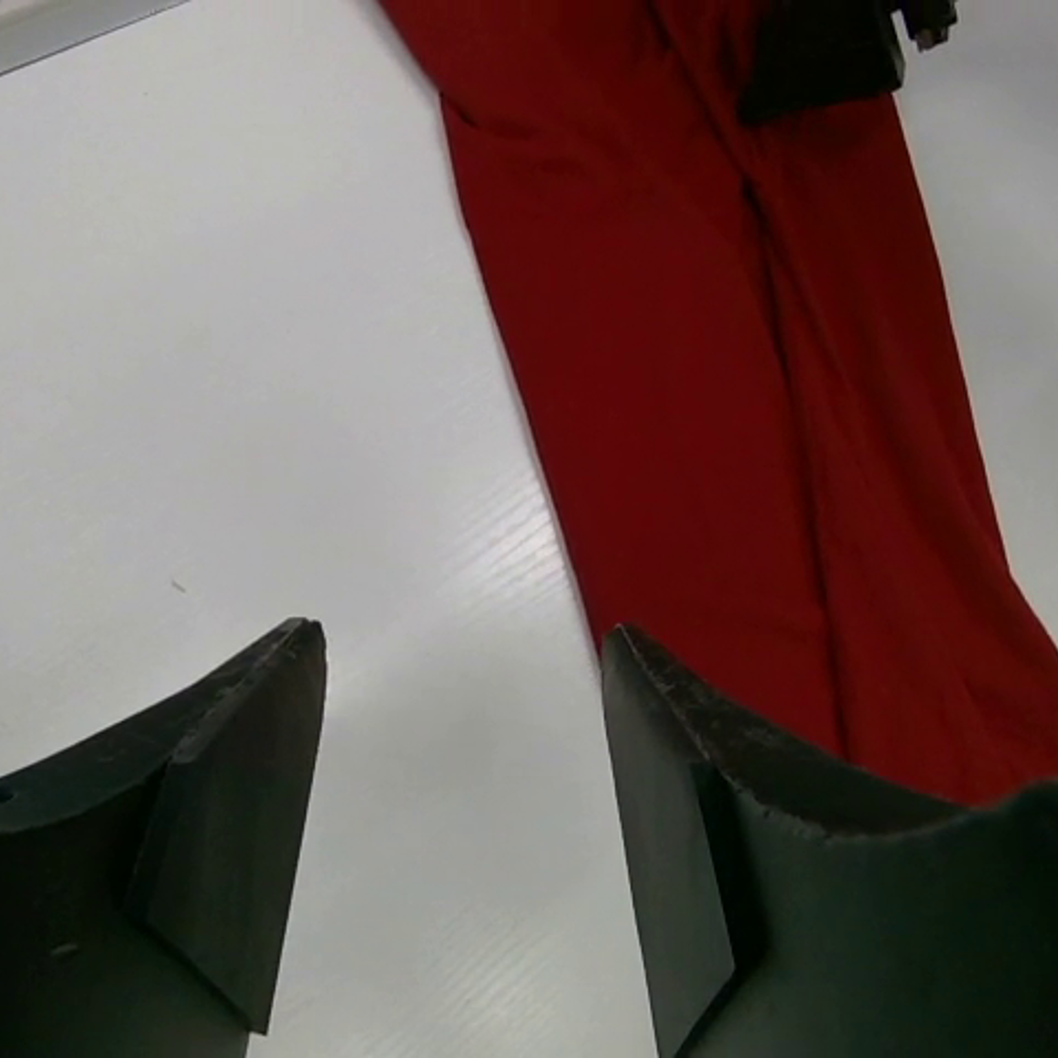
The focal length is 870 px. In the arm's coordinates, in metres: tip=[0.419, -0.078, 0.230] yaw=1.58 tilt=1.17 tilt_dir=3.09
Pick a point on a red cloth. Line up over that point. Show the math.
Red cloth: pixel (719, 303)
Going straight down, the gripper lands at: (400, 723)
Offset right in the image ≈ 0.149 m
Offset up in the image ≈ 0.202 m
Image right, in the arm's axes = (cos(yaw), sin(yaw)) = (cos(1.58), sin(1.58)) = (-0.009, 1.000)
Image up, in the arm's axes = (-sin(yaw), cos(yaw)) = (-1.000, -0.009)
Move = offset right × image right + offset up × image up = 0.149 × (-0.009, 1.000) + 0.202 × (-1.000, -0.009) = (-0.203, 0.147) m
Goal = tip + move = (0.419, -0.078) + (-0.203, 0.147) = (0.216, 0.069) m
Length of the move = √((-0.203)² + 0.147²) = 0.251 m
Already lined up (within 0.02 m)? 0.251 ≥ 0.02, so no
